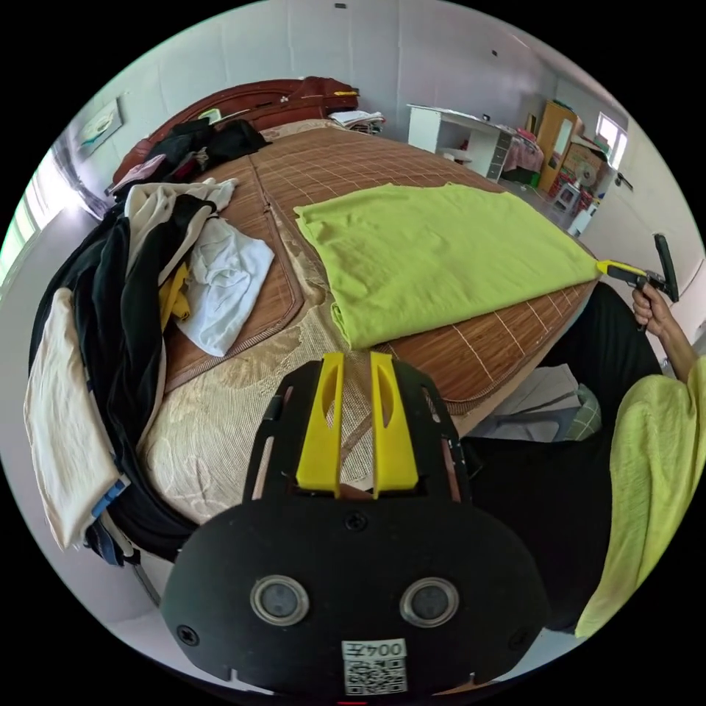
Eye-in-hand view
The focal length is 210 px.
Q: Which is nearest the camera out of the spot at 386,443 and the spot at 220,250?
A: The spot at 386,443.
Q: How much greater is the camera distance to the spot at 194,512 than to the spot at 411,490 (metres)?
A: About 0.101 metres.
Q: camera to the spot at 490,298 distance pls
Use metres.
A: About 0.221 metres.
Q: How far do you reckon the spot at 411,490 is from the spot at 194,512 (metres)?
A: About 0.271 metres.
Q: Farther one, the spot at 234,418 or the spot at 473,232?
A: The spot at 473,232.
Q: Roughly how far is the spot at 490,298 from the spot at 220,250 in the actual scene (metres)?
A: About 0.437 metres.
